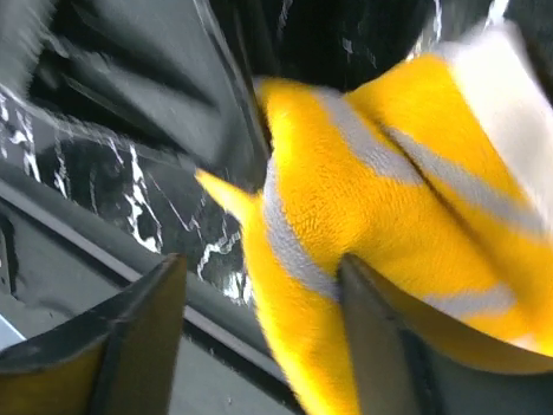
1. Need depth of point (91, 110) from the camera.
13.2 centimetres.
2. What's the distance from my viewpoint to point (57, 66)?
12.6 centimetres from the camera.
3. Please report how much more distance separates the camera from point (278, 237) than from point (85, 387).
Looks like 7.0 centimetres.
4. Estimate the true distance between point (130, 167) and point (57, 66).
Estimated: 13.4 centimetres.
